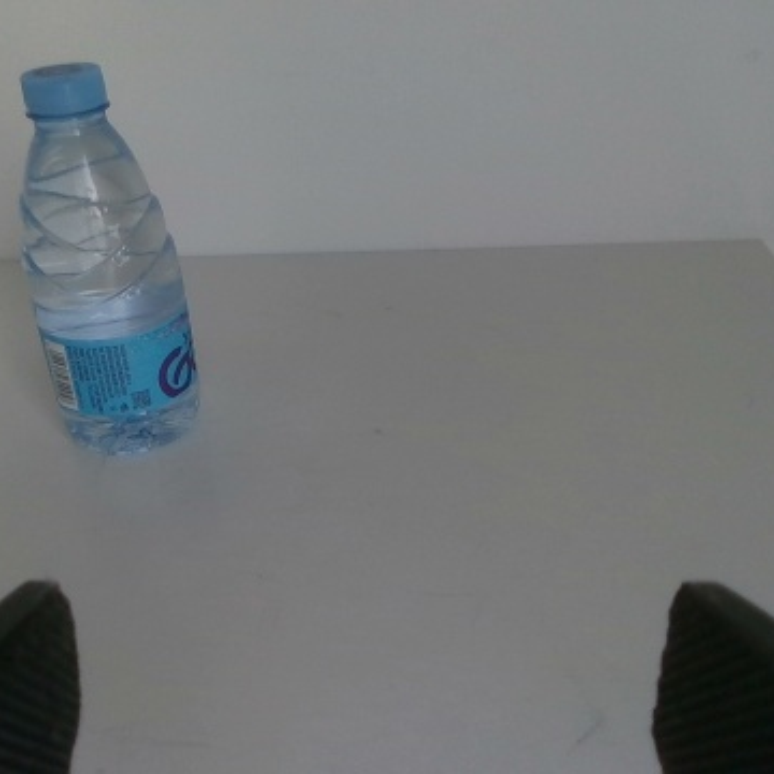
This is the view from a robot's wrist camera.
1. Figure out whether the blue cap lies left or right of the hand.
left
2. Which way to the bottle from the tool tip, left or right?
left
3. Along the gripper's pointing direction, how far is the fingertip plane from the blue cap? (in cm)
27.8
